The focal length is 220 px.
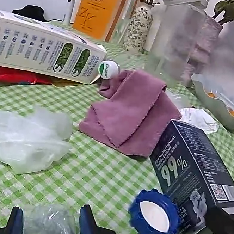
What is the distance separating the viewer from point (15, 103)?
26.3 cm

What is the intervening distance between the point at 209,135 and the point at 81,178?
12.58 inches

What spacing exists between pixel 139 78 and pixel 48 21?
901 mm

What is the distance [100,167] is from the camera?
9.05 inches

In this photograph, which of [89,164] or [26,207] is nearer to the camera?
[26,207]

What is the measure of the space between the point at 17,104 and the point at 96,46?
0.557ft

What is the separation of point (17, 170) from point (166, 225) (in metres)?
0.15

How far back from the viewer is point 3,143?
0.549ft

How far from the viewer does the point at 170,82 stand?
0.58 meters

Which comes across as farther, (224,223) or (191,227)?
(191,227)

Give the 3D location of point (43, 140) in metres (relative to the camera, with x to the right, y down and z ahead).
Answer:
(-0.066, 0.021, 0.189)

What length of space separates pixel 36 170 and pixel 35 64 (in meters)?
0.17

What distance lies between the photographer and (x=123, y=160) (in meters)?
0.26

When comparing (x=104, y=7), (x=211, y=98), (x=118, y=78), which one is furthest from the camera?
(x=104, y=7)

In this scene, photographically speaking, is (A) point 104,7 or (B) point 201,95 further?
(A) point 104,7

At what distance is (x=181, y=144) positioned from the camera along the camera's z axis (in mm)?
231

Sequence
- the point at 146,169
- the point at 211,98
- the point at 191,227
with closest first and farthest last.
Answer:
the point at 191,227, the point at 146,169, the point at 211,98

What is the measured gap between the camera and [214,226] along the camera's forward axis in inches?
5.48

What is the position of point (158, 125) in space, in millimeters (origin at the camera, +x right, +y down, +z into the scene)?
(52, 10, 269)

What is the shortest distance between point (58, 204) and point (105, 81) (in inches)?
9.89

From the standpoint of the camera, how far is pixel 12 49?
0.841 ft

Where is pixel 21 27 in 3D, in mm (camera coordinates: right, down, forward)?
(-113, -121, 246)

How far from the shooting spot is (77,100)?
0.33 metres
